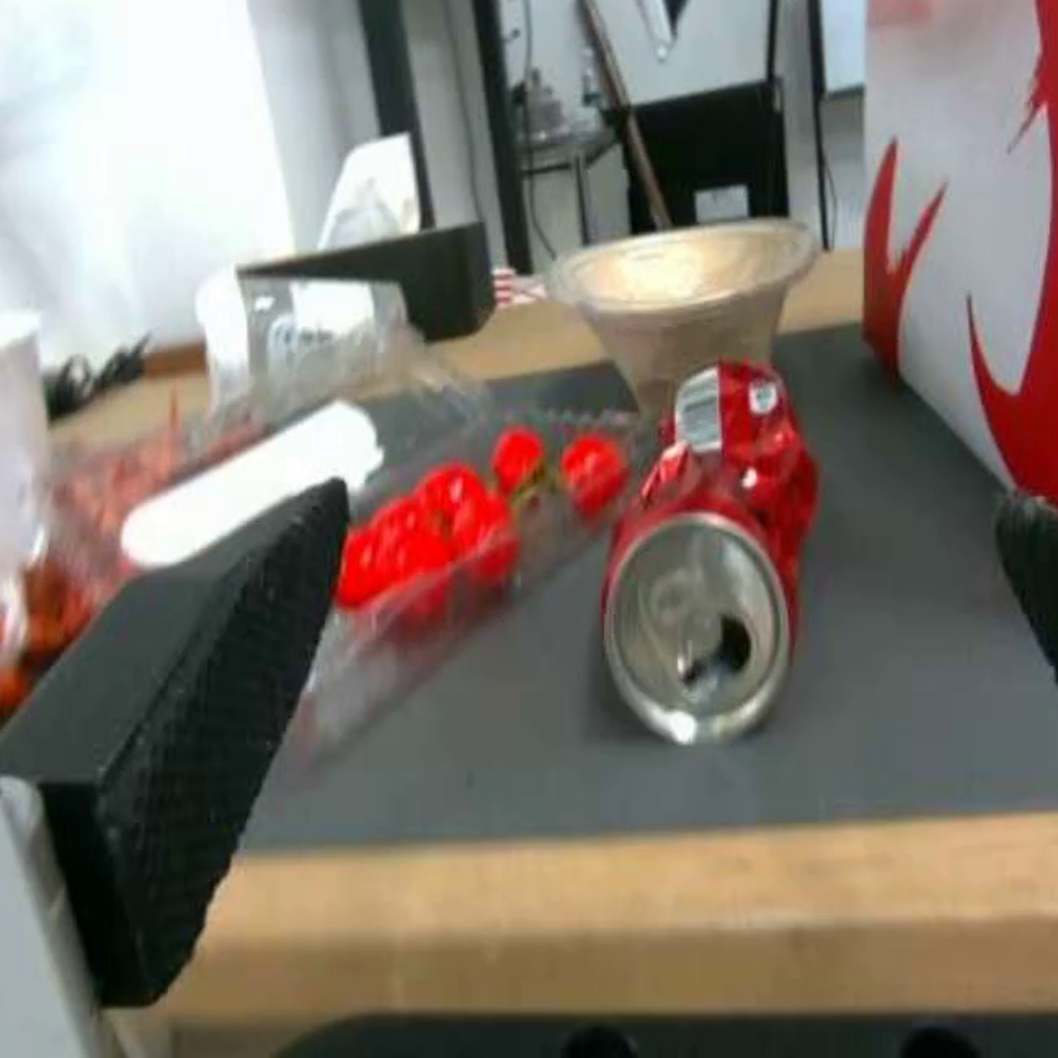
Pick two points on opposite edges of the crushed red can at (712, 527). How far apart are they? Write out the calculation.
Physical size ≈ 13.4 cm
Opposite edges: (678, 742), (739, 363)
Size in the image = √((739 − 678)² + (742 − 363)²) = 384 px
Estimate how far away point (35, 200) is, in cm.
86.5
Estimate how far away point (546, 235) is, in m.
1.85
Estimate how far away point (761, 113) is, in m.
2.59
